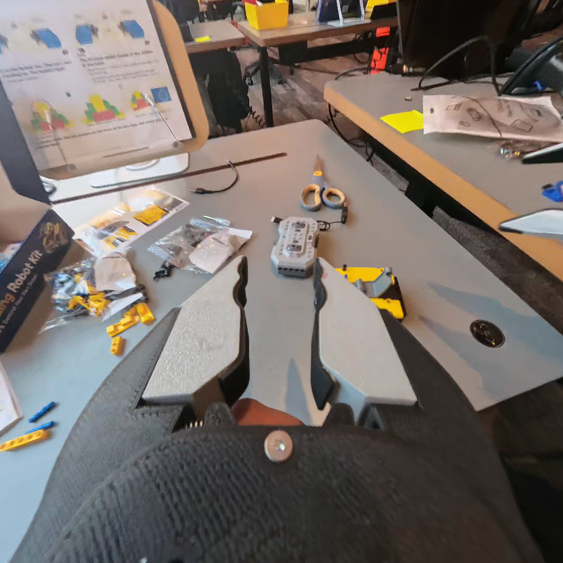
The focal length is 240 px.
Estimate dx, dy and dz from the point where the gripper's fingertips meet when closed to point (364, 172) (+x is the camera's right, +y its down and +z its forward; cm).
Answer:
(17.8, -21.8, 35.5)

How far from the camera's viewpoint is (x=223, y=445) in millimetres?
50

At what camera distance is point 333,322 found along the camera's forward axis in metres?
0.086

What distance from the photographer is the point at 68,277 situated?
348mm

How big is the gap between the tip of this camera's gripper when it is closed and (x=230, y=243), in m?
0.239

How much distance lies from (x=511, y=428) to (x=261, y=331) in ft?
3.290

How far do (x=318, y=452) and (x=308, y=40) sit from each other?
1940mm

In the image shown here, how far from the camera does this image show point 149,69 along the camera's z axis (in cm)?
43.6

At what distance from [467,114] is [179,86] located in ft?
1.704

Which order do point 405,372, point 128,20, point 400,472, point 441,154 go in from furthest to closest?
point 128,20
point 441,154
point 405,372
point 400,472

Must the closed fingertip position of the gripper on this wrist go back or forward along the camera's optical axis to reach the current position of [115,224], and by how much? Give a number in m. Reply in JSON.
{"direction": "forward", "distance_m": 0.297}

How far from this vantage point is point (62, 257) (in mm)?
399

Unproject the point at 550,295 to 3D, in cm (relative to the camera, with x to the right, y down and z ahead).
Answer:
(118.8, 6.1, 104.2)

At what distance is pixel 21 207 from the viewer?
15.48 inches

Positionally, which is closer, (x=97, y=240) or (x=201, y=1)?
(x=97, y=240)

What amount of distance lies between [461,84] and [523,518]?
0.866 metres

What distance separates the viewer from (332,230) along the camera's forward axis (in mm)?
404

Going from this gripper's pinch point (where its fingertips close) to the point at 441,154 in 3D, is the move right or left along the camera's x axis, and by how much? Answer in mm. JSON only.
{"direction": "right", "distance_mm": 253}

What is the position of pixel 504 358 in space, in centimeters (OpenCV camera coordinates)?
(24.8, 8.6, 26.2)

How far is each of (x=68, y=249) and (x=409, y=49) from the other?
2.822ft

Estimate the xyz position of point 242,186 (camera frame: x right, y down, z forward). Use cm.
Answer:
(-8.3, -20.4, 50.4)

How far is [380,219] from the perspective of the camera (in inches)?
16.27

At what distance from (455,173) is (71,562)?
0.463m

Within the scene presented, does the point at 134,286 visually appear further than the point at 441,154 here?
No

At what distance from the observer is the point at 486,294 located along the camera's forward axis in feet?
1.024

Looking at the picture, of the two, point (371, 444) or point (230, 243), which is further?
point (230, 243)

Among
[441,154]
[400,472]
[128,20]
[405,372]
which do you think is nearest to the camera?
[400,472]
